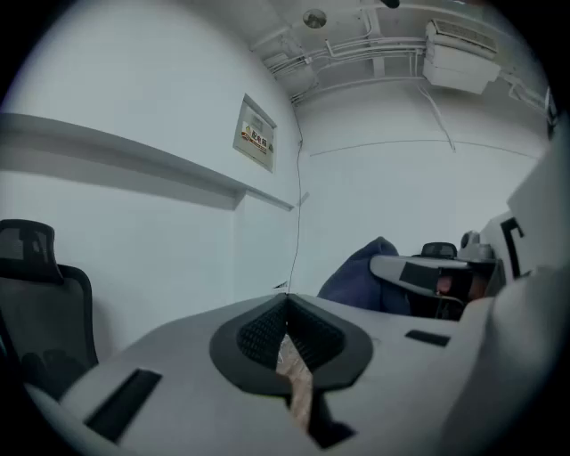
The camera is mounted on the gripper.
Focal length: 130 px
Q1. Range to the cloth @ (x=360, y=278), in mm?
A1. Approx. 153 mm

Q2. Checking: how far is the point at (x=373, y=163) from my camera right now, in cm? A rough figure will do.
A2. Approx. 121 cm

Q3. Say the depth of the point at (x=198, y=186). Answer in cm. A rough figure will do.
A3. Approx. 72 cm

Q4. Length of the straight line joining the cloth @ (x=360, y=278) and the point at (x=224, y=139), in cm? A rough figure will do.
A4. Approx. 92 cm

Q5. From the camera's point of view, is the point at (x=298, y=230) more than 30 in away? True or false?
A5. True

